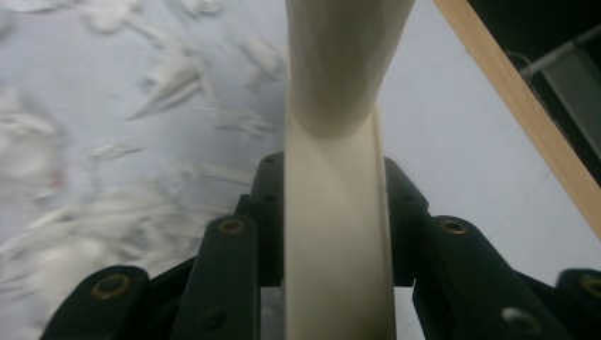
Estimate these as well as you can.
So which is further, the small brush at column 338, row 234 or the spot at pixel column 197, row 245? The spot at pixel column 197, row 245
So which is further, the spot at pixel column 274, row 37 or the spot at pixel column 281, row 274? The spot at pixel column 274, row 37
So which is further, the spot at pixel column 271, row 68 or the spot at pixel column 51, row 126? The spot at pixel column 271, row 68
So which is further, the spot at pixel column 537, row 216 or the spot at pixel column 362, row 179? The spot at pixel column 537, row 216
Can you estimate how far the spot at pixel column 537, row 216 is from the spot at pixel column 271, row 68? 221 millimetres
Can you measure the small brush at column 338, row 234 to the spot at pixel column 51, row 126? 124 millimetres
